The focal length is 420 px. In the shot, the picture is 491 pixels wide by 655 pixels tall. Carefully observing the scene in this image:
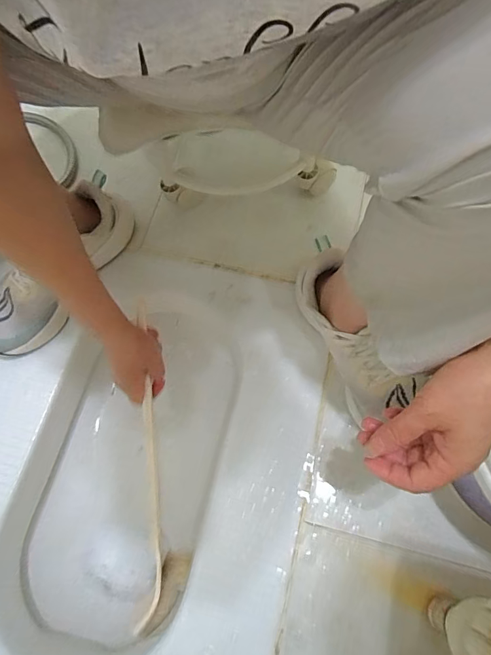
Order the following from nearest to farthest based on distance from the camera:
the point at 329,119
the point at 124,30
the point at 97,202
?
the point at 124,30
the point at 329,119
the point at 97,202

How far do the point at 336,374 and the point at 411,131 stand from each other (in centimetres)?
37.5

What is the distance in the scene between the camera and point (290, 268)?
24.12 inches

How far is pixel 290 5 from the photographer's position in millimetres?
152

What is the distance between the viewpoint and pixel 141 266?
2.018ft

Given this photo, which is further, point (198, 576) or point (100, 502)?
point (100, 502)

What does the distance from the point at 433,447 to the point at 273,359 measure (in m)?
0.268

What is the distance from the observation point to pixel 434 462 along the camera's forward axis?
29.8cm

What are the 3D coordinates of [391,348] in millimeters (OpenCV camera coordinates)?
(114, 16, 328)

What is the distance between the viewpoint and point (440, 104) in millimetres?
175

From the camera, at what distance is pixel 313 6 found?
151 millimetres

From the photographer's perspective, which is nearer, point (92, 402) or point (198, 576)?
point (198, 576)

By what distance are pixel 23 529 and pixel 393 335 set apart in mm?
497

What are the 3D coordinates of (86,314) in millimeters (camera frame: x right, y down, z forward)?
(-156, -12, 410)

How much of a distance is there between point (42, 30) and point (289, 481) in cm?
46.4

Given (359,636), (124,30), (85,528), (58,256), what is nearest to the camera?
(124,30)

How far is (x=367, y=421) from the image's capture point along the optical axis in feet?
1.192

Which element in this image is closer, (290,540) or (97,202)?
(290,540)

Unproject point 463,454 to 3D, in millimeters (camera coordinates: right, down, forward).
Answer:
(147, 86, 283)

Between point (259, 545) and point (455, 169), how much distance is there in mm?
430

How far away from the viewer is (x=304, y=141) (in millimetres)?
326

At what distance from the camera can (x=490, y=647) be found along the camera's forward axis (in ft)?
0.900

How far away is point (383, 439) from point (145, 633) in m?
0.398
